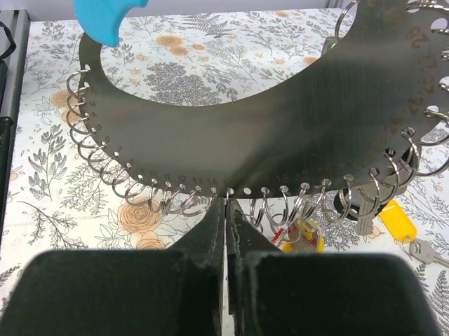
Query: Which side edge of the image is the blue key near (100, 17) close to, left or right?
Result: left
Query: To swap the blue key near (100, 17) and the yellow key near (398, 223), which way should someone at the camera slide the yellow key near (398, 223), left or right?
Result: left
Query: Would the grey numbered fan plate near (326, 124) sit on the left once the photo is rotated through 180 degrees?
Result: yes
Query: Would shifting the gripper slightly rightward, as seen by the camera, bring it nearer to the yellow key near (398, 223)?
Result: yes
